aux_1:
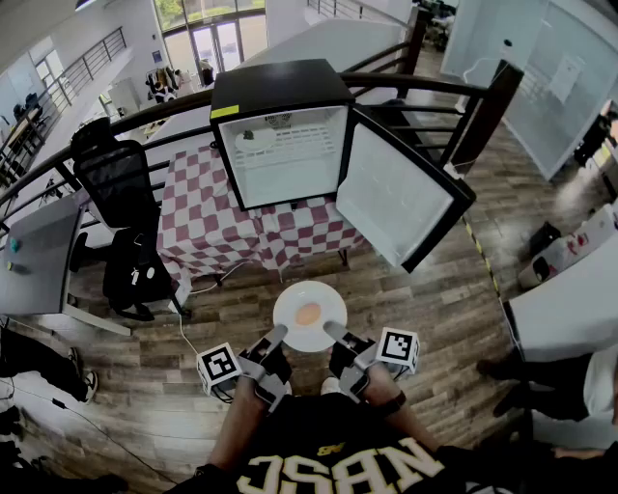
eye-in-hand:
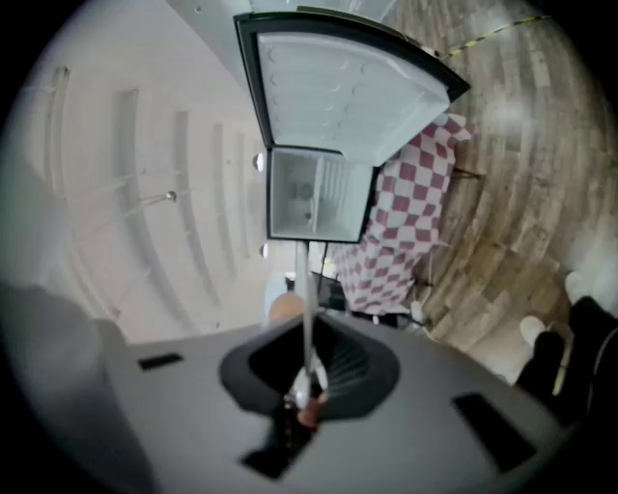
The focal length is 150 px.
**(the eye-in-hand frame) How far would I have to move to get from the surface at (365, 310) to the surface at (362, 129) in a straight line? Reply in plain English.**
The distance of the surface at (365, 310) from the surface at (362, 129) is about 0.908 m.

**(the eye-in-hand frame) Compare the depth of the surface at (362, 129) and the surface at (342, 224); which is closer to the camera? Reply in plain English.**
Checking the surface at (362, 129) against the surface at (342, 224), the one with less depth is the surface at (362, 129).

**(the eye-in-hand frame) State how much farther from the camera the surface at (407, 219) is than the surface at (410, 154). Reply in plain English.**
Along the viewing axis, the surface at (407, 219) lies beyond the surface at (410, 154) by 0.129 m.

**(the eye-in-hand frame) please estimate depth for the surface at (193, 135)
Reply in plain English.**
From the lens, the surface at (193, 135) is about 2.158 m away.

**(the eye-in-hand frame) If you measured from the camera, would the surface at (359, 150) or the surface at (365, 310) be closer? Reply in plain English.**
Of the surface at (359, 150) and the surface at (365, 310), the one in front from the camera's view is the surface at (359, 150).

